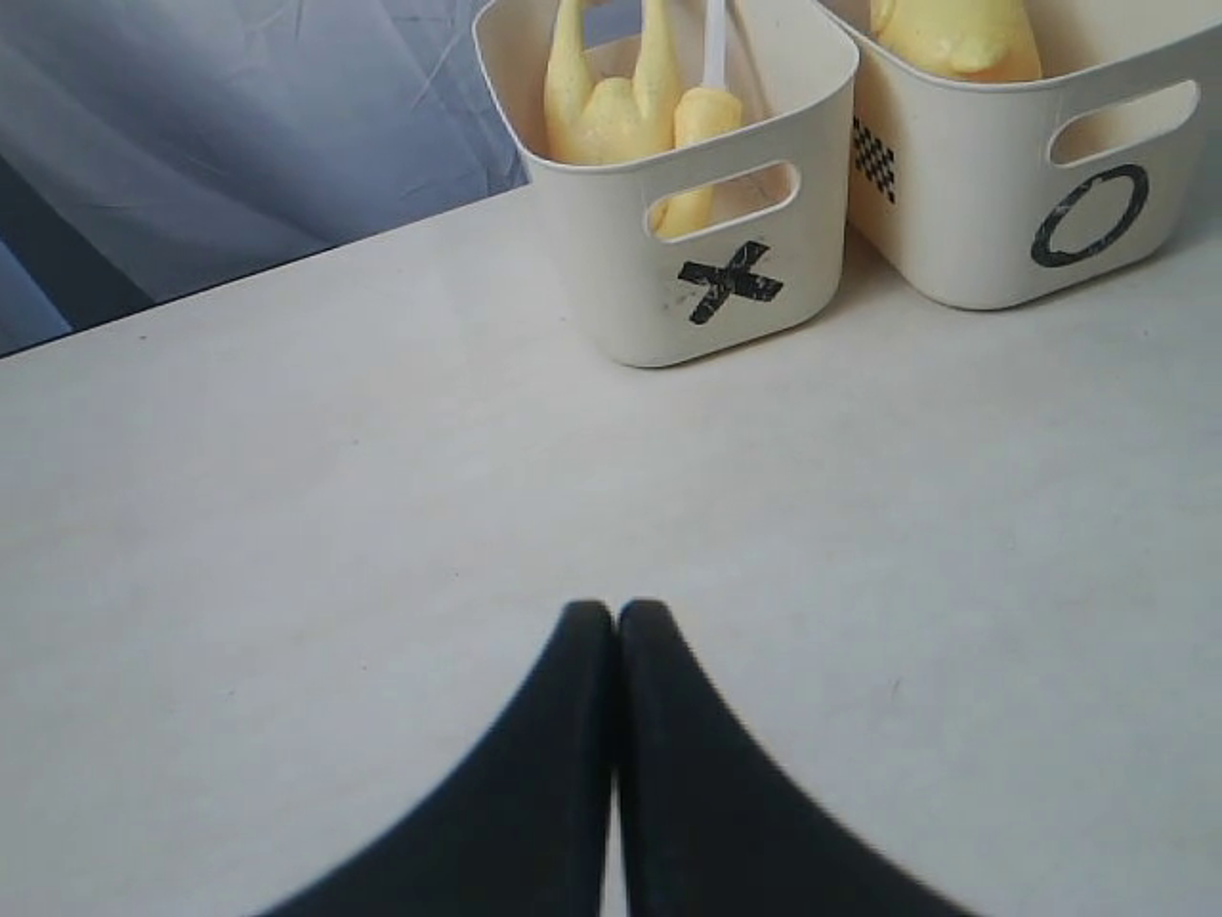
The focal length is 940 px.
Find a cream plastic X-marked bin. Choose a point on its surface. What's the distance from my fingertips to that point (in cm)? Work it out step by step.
Where the fingertips would meet: at (621, 665), depth ≈ 12.0 cm
Cream plastic X-marked bin: at (655, 304), depth ≈ 50.0 cm
Forward = object depth − fingertip depth = 50.0 − 12.0 = 38.0 cm
Right of the fingertips ≈ 2.4 cm
Down from the fingertips ≈ -9.1 cm
Total distance = √(forward² + right² + down²) = √(38.0² + 2.4² + (-9.1)²) = 39.1 cm
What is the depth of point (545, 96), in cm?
59.9
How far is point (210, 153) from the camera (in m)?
0.844
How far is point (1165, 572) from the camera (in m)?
0.403
